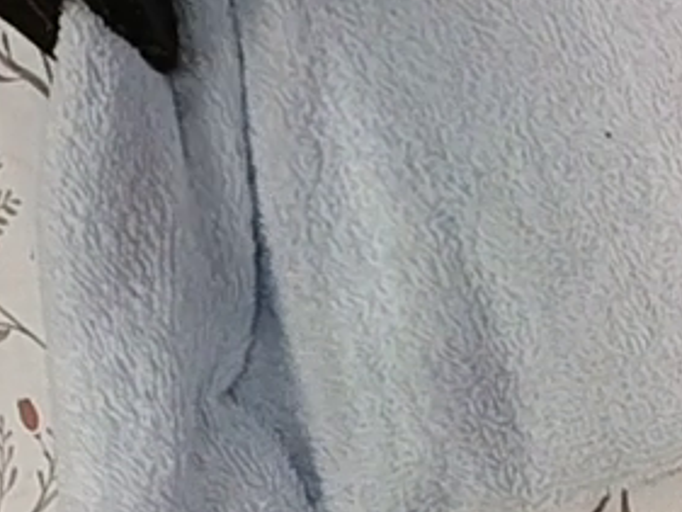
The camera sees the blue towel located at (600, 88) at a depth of 16.4 cm.
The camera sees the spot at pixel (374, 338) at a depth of 16.0 cm.
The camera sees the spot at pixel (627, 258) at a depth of 15.9 cm.
